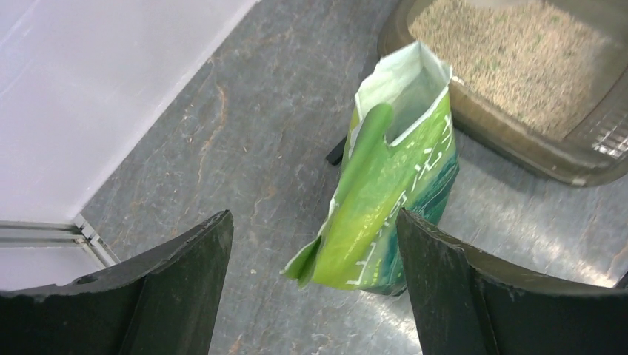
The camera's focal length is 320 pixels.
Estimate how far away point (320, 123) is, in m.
0.521
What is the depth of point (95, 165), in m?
0.567
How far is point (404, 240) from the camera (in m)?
0.136
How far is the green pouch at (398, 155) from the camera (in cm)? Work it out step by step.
Real size: about 20.1 cm
Endpoints: (343, 289), (438, 59)
Size in pixels = sqrt((438 - 343)^2 + (289 - 59)^2) = 249 px
Depth = focal length * real size / size in pixels = 320 * 20.1 / 249 = 25.8 cm
